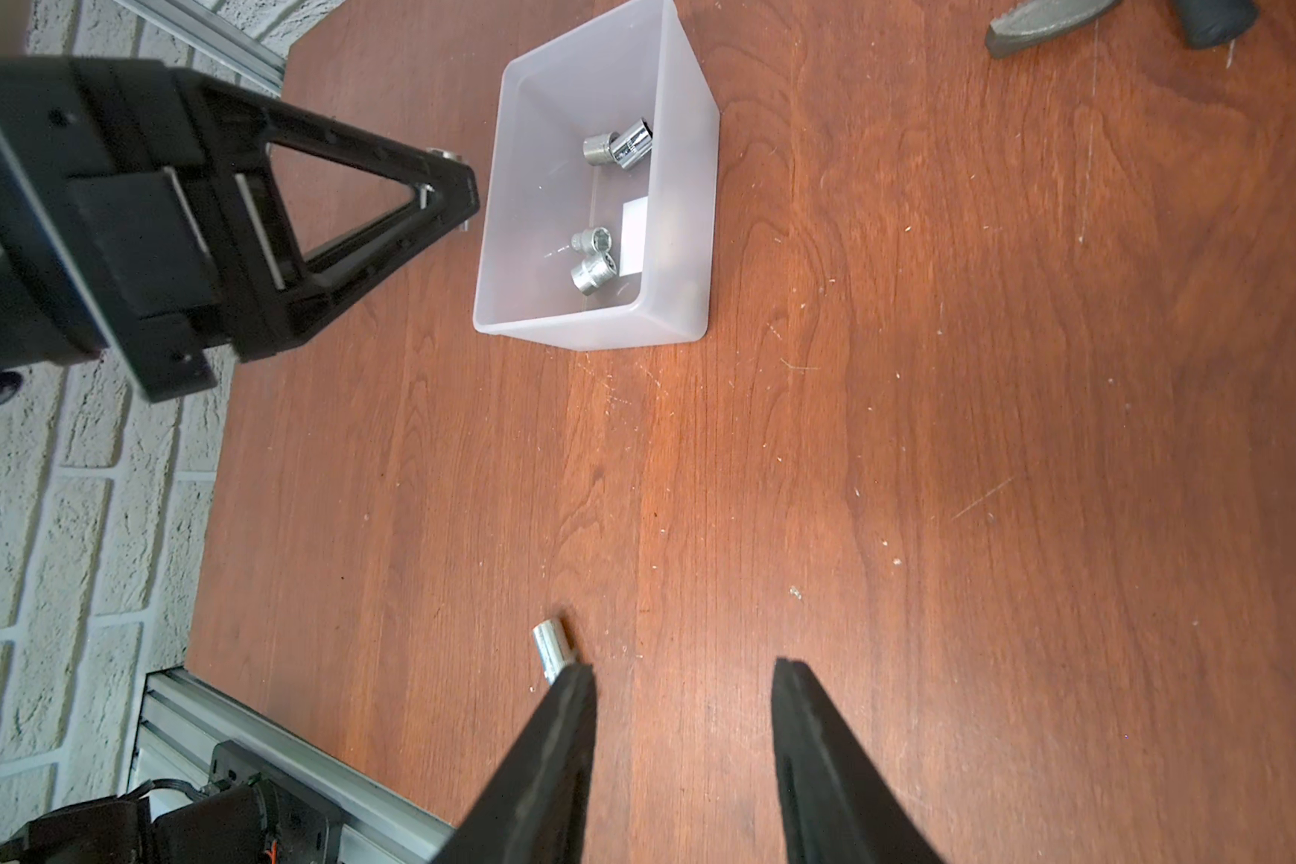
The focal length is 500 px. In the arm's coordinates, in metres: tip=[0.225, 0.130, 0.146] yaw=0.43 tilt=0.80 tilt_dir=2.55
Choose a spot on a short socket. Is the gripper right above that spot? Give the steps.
Short socket: pixel (594, 270)
Where the gripper would land: (845, 594)
Offset right in the picture ≈ -0.135 m
Offset up in the picture ≈ 0.165 m
Picture right, in the arm's axes = (cos(yaw), sin(yaw)) = (cos(0.43), sin(0.43)) = (0.909, 0.417)
Picture up, in the arm's axes = (-sin(yaw), cos(yaw)) = (-0.417, 0.909)
Move = offset right * picture right + offset up * picture up = -0.135 * (0.909, 0.417) + 0.165 * (-0.417, 0.909) = (-0.192, 0.094) m
Target = tip + move = (0.225, 0.130) + (-0.192, 0.094) = (0.033, 0.224) m
Distance to move = sqrt((-0.192)^2 + 0.094^2) = 0.214 m
Lined up (within 0.02 m)? 0.214 >= 0.02, so no
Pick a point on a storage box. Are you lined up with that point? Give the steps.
Storage box: pixel (614, 74)
Where the gripper would land: (845, 594)
Offset right in the picture ≈ -0.102 m
Offset up in the picture ≈ 0.255 m
Picture right, in the arm's axes = (cos(yaw), sin(yaw)) = (cos(0.43), sin(0.43)) = (0.909, 0.417)
Picture up, in the arm's axes = (-sin(yaw), cos(yaw)) = (-0.417, 0.909)
Move = offset right * picture right + offset up * picture up = -0.102 * (0.909, 0.417) + 0.255 * (-0.417, 0.909) = (-0.199, 0.189) m
Target = tip + move = (0.225, 0.130) + (-0.199, 0.189) = (0.026, 0.319) m
Distance to move = sqrt((-0.199)^2 + 0.189^2) = 0.274 m
Lined up (within 0.02 m)? 0.274 >= 0.02, so no
